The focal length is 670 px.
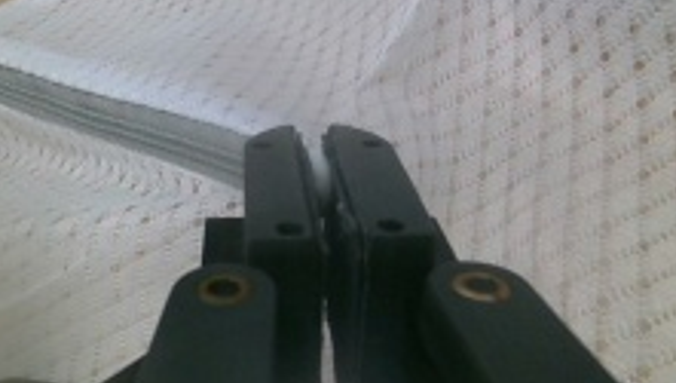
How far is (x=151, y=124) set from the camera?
0.161m

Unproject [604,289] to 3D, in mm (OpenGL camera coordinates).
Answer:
(49, -18, -133)

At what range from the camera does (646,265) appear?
0.135 meters

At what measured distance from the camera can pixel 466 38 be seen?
16.5 centimetres

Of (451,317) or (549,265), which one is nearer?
(451,317)

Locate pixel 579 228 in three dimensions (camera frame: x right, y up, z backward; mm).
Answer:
(48, -7, -141)

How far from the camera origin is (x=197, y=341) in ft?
0.202

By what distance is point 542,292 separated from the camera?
130 mm

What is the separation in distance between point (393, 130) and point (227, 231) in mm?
83

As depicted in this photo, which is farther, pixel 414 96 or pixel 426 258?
pixel 414 96

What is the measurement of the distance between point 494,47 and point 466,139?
0.080ft

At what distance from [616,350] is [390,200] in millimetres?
62

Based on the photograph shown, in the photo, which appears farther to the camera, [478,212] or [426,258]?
[478,212]

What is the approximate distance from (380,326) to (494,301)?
0.015 meters

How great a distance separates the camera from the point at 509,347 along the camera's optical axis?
6.4 centimetres

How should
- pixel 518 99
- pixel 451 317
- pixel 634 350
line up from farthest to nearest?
1. pixel 518 99
2. pixel 634 350
3. pixel 451 317

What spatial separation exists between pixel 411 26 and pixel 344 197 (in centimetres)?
9.6

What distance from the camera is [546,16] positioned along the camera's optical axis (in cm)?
15.5

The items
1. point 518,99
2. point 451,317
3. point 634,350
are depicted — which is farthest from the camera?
point 518,99

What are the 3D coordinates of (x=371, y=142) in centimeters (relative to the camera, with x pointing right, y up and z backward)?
(0.5, 0.8, -10.2)

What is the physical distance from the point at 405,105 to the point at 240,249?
0.091 metres

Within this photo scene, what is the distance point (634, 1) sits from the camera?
143 mm

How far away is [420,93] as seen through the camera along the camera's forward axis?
166 millimetres
